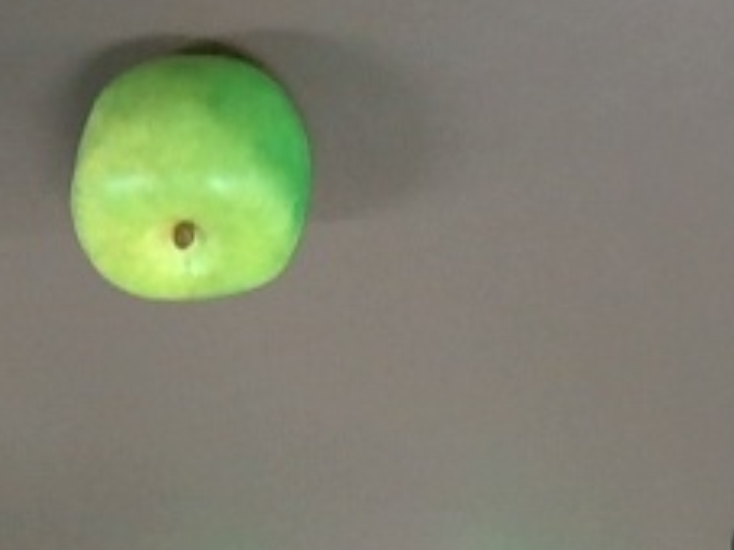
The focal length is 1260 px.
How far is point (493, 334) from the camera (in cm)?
51.0
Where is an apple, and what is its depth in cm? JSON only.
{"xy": [192, 173], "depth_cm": 38.4}
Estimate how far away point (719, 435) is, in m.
0.545
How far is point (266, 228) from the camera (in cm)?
39.6
